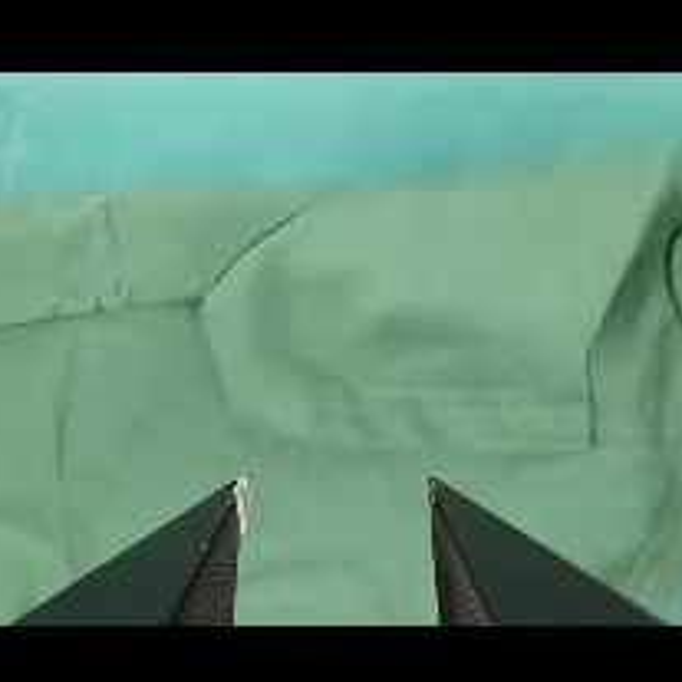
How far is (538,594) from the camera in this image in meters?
0.11

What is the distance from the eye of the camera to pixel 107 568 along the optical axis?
11.8cm

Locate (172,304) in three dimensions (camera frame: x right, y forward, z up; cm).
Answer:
(-9.1, 40.5, 2.0)

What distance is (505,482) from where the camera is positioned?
0.37 metres

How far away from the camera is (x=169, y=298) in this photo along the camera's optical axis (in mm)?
406

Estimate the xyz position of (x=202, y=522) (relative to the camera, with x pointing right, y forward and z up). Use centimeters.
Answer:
(-2.6, 13.9, -3.4)

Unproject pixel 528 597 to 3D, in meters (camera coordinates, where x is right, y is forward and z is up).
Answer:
(0.028, 0.114, -0.039)

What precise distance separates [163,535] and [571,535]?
0.28 meters

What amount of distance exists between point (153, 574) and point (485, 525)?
0.06 metres

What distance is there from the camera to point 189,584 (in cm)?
12.1

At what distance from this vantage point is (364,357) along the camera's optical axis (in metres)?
0.37

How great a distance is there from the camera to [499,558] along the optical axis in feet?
0.42

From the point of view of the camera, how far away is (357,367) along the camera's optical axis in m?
0.38

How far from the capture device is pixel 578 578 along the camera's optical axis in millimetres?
120
